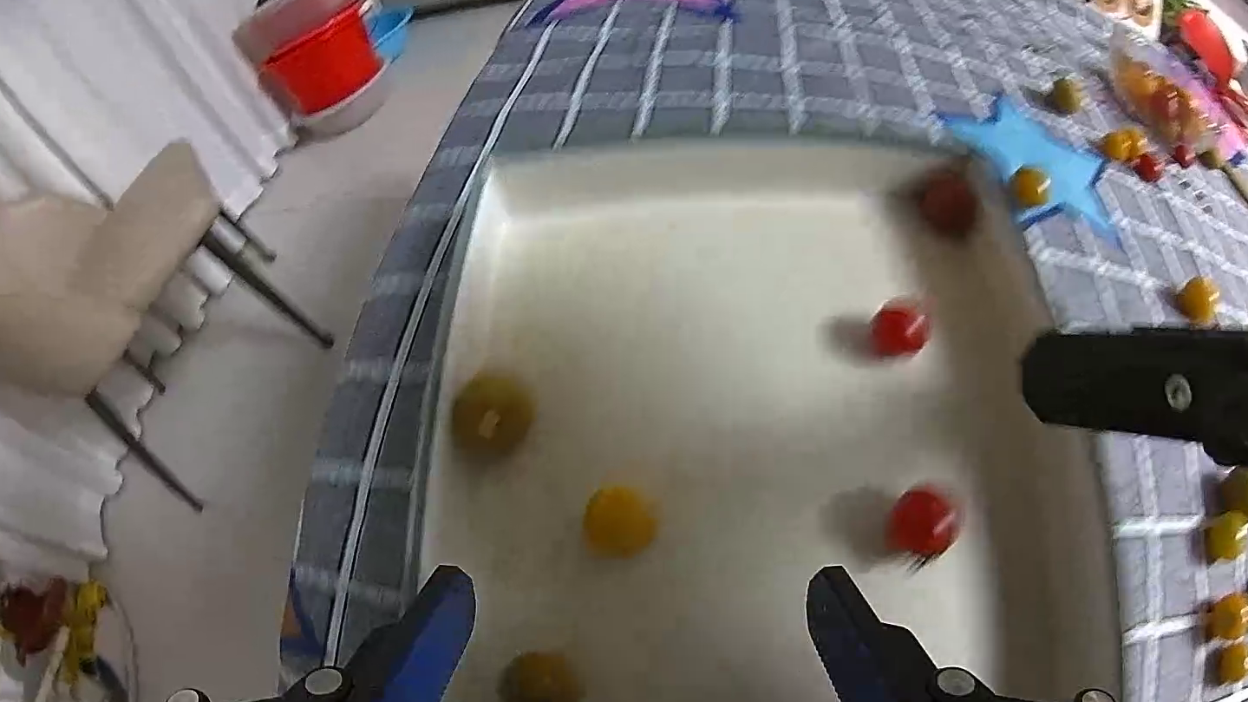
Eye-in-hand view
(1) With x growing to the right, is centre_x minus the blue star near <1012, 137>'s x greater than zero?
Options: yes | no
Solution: no
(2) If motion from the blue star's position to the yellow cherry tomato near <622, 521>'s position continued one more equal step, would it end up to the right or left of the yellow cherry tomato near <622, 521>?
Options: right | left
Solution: left
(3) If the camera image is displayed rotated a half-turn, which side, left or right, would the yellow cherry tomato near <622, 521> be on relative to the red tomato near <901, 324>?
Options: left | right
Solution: right
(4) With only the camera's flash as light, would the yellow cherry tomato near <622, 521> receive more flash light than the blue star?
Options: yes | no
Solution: yes
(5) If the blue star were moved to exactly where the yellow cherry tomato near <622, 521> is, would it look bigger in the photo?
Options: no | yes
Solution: yes
